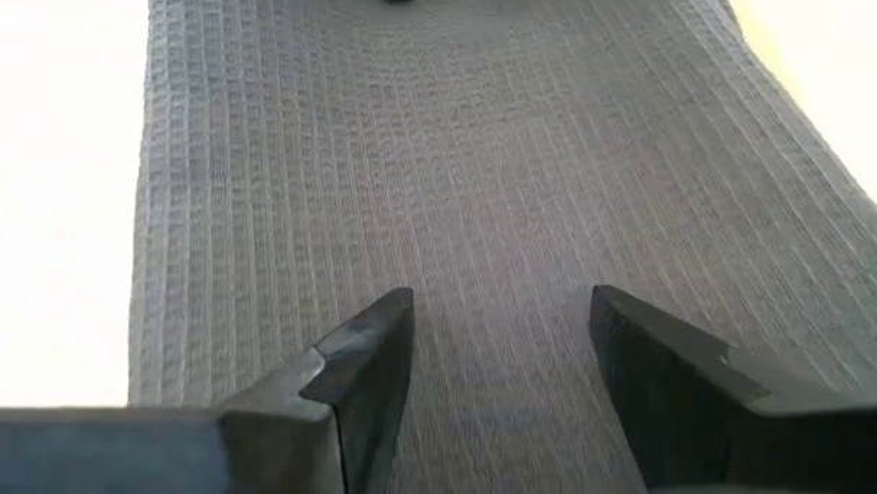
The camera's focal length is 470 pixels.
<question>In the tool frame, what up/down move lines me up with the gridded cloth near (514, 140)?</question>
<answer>Up 1.3 inches</answer>
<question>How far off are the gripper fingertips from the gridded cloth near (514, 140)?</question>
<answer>Approx. 2.3 inches</answer>
